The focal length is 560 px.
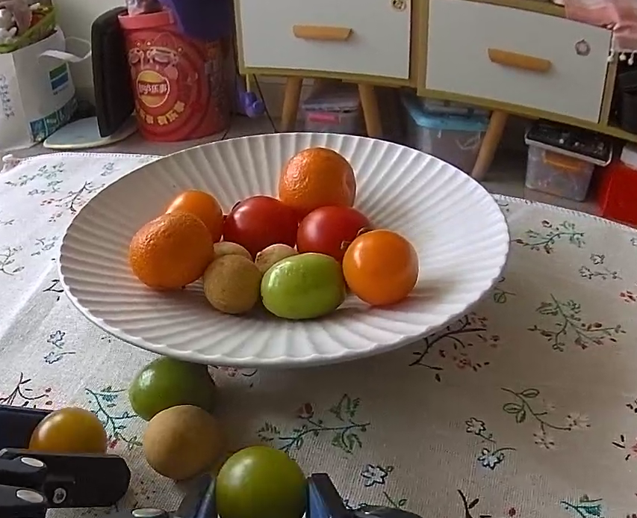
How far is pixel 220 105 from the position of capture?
53.63 inches

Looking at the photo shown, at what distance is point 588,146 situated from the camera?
3.356 feet

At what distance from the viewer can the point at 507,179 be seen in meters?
1.157

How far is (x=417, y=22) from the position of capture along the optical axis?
995mm

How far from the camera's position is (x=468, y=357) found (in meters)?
0.235

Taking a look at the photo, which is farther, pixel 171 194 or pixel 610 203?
pixel 610 203

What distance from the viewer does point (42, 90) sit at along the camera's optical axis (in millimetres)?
1372

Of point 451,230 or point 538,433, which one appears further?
point 451,230

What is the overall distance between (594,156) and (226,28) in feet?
2.767

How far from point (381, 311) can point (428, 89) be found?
0.941 meters

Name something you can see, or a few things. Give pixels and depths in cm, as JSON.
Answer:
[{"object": "green tomato", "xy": [262, 492], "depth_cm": 11.8}]

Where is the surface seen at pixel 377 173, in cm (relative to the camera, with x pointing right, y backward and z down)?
(3.4, -31.5, -5.0)

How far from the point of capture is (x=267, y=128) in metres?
1.326

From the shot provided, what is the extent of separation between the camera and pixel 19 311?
262mm

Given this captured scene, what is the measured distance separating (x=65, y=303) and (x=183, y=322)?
0.311 ft

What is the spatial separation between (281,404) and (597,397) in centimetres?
13.7

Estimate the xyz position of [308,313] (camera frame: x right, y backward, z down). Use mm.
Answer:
(-4, -221, 22)
